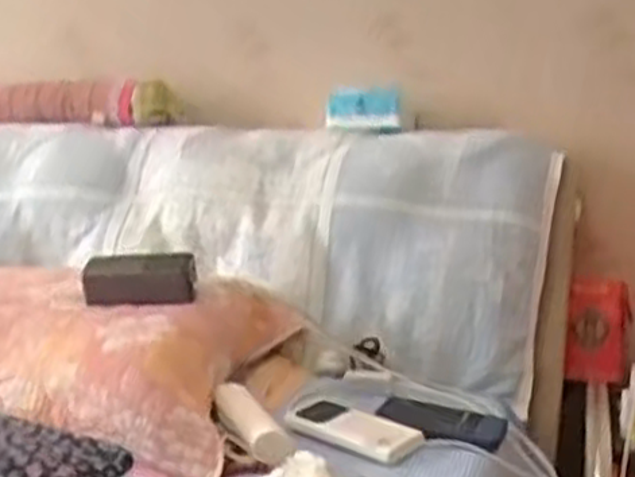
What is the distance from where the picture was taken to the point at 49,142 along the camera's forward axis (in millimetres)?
1474

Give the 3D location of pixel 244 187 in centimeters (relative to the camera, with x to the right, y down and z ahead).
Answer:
(-10.0, -6.9, 131.1)

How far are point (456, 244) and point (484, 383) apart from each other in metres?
0.18

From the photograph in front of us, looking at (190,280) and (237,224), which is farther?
(237,224)

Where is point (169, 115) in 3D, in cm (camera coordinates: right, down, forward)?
(-22.5, -18.8, 146.0)

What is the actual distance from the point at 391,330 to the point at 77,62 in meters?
0.89

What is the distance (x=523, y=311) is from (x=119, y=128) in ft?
2.18

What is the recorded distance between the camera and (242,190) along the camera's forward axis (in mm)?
1311

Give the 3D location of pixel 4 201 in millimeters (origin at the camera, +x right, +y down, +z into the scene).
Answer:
(-457, -54, 1408)

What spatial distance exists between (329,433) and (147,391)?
196 mm

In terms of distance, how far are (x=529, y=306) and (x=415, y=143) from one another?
27.2 cm

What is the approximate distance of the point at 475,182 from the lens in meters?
1.28

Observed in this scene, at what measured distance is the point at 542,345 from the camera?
134.5cm

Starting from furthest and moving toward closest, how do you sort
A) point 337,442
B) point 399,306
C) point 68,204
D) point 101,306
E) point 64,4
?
1. point 64,4
2. point 68,204
3. point 399,306
4. point 101,306
5. point 337,442

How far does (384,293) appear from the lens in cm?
124.8

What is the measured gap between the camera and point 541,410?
53.50 inches

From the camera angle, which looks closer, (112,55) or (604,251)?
(604,251)

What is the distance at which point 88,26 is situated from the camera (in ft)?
5.69

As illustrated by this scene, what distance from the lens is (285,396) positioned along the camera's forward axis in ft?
3.80

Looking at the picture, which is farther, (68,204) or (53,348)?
(68,204)

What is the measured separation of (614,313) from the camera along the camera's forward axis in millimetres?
1397

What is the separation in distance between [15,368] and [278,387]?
317 mm

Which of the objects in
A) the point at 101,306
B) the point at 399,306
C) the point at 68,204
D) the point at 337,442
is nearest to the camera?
the point at 337,442
